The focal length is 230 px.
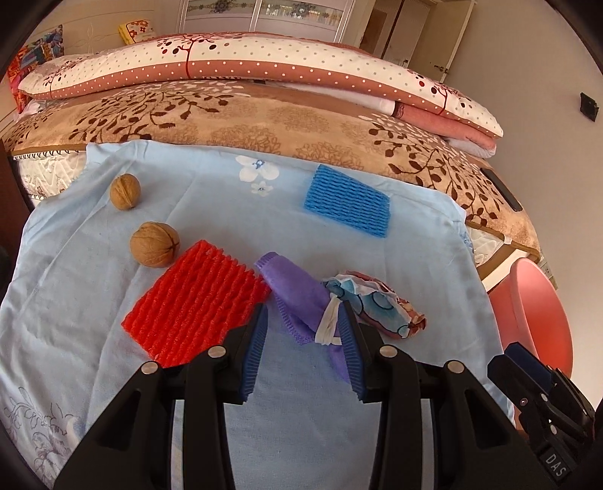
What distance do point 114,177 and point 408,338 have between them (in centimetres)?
32.0

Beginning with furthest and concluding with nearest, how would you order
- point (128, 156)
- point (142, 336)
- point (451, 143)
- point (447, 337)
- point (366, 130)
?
1. point (451, 143)
2. point (366, 130)
3. point (128, 156)
4. point (447, 337)
5. point (142, 336)

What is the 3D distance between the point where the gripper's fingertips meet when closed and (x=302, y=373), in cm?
4.4

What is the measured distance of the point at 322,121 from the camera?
1.140 feet

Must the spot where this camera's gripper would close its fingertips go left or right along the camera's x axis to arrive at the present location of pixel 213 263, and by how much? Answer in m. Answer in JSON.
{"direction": "left", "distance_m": 0.059}

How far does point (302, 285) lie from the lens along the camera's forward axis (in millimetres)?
131

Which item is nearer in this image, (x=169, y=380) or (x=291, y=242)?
(x=169, y=380)

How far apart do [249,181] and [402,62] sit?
11.734ft

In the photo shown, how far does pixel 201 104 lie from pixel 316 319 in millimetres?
390

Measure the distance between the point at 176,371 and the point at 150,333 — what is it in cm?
5.2

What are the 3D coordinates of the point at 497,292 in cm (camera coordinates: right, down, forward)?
(27.0, 6.1, 23.3)

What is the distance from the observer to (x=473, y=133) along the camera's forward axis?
0.450 m

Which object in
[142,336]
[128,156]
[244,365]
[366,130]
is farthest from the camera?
[366,130]

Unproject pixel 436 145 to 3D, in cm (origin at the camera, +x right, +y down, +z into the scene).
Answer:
(31.4, -24.3, 44.0)

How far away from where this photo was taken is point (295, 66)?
0.376 m

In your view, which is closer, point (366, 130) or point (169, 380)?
point (169, 380)

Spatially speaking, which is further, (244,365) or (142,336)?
(142,336)

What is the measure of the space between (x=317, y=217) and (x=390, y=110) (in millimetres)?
435

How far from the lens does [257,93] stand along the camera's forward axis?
378 millimetres

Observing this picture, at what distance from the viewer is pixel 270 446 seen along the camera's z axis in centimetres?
9.7

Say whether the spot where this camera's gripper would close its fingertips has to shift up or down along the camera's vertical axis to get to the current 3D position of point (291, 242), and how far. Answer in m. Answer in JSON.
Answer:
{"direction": "up", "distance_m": 0.040}

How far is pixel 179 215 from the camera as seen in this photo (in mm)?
184

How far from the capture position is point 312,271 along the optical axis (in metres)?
0.182

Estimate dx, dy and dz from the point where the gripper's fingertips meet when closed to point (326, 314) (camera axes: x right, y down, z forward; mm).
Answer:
(14, 3, 0)

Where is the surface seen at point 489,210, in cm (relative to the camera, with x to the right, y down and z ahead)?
(38.1, -7.8, 35.5)

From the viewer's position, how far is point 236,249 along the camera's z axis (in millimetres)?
178

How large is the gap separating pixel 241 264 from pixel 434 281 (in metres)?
0.184
